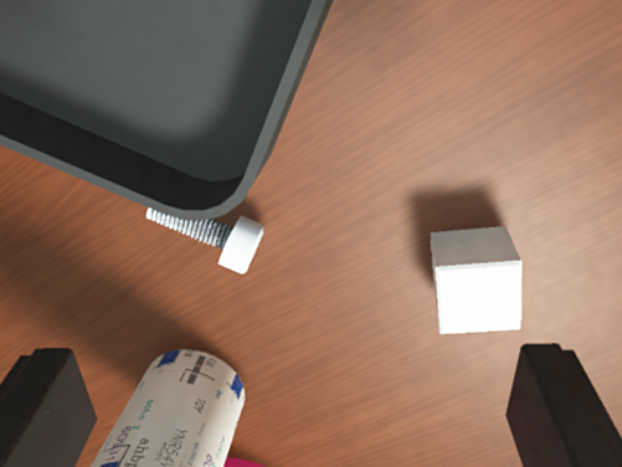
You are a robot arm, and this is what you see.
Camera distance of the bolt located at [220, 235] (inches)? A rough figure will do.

Approx. 9 in.

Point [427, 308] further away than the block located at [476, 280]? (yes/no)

Yes.

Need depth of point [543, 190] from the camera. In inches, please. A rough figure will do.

Approx. 8 in.

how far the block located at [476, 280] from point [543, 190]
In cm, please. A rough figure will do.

Approx. 5 cm.

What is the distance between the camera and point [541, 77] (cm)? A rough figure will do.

Approx. 19 cm.

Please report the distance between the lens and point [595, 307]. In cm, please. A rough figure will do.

Approx. 24 cm.

